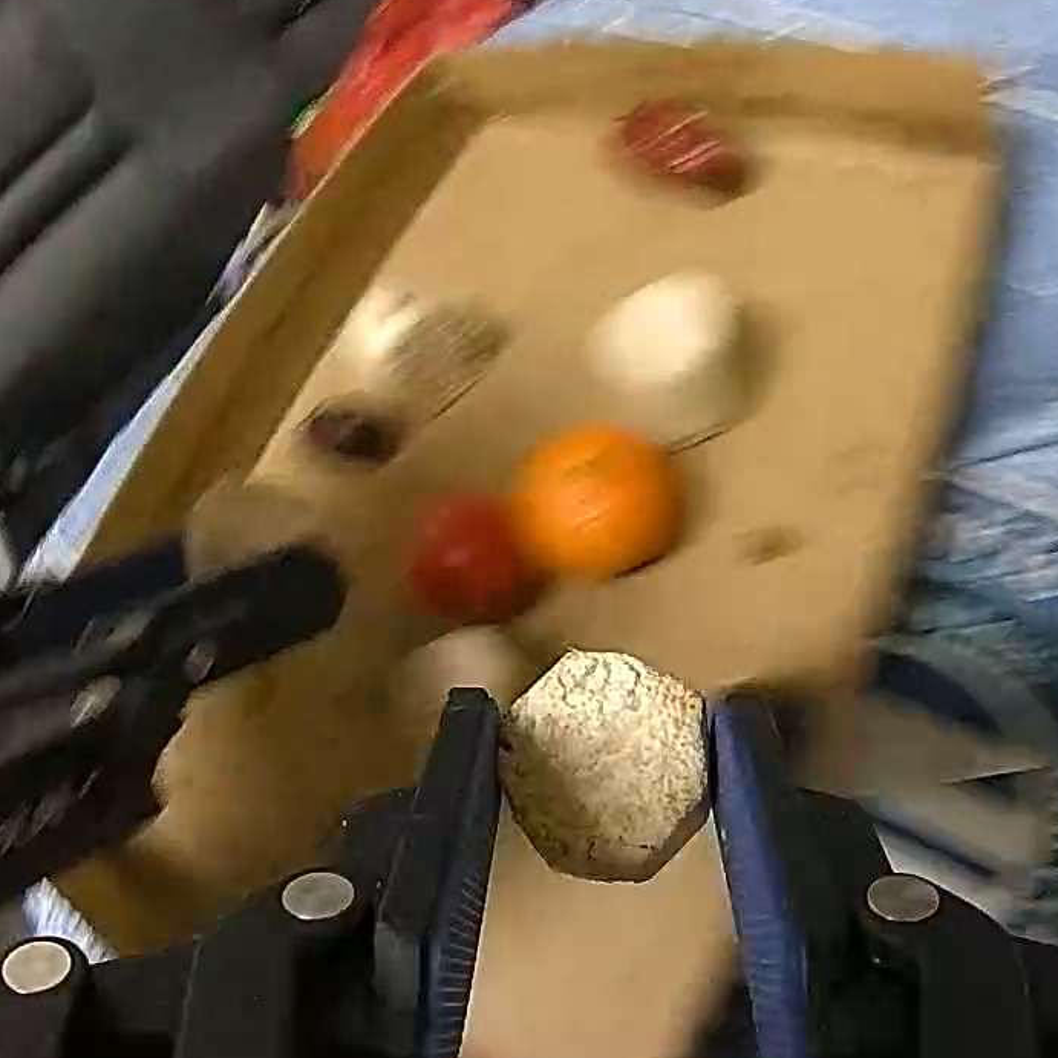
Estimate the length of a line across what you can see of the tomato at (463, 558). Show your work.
Actual span: about 2.8 cm
Opposite edges: (409, 558), (524, 558)
Apparent span = 524 - 409 = 115 px
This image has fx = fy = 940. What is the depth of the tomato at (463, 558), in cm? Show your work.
Distance = focal length * actual span / apparent span = 940 * 2.8 / 115 = 22.9 cm
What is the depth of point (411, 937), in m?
0.075
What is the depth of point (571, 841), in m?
0.110
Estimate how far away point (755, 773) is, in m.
0.100
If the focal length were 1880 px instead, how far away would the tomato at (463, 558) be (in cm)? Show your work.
Distance = focal length * actual span / apparent span = 1880 * 2.8 / 115 = 45.8 cm
